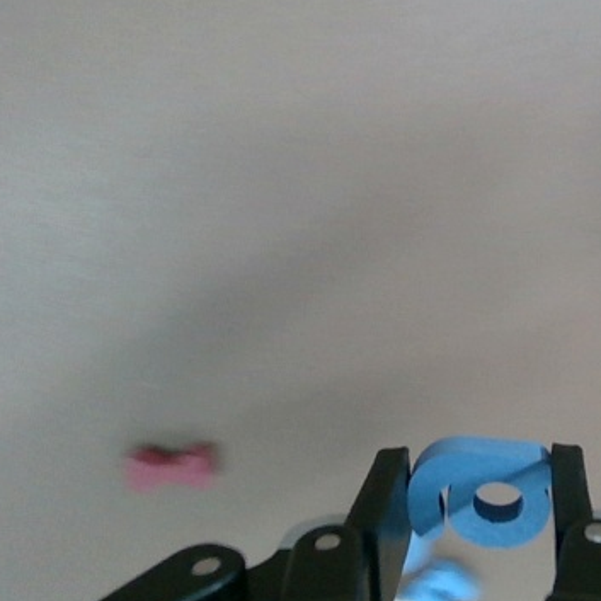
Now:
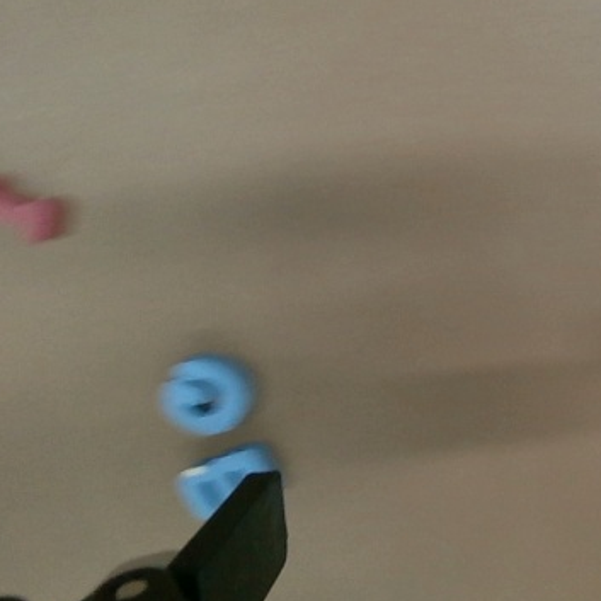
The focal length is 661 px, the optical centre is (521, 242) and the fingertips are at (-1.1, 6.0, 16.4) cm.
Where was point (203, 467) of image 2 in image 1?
[413, 596]
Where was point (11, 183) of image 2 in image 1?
[154, 446]
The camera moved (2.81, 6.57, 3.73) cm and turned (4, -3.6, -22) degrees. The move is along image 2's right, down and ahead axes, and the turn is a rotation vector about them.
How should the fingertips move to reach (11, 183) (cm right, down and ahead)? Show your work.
Match in image 1: (154, 446)
Lens distortion: small
Without the rotation = (154, 446) rotated by (-4, 3.6, 22) degrees = (144, 345)
Disparity in y = 345 - 183 = 162 px
Pixels from centre = 345 - 242 = 103 px
Depth = (focal length * move down - pixels from centre * move ahead) / disparity = (661 * 6.57 - 103 * 3.73) / 162 = (4342.77 - 384.19) / 162 = 3958.58 / 162 = 24.4 cm
Right of the camera: about -19.1 cm
Down from the camera: about -2.2 cm
Offset = (right, down, depth) - fingertips = (-19.1, -2.2, 24.4) - (-1.1, 6.0, 16.4) = (-18.0, -8.2, 8.0) cm
Between the fingers? no
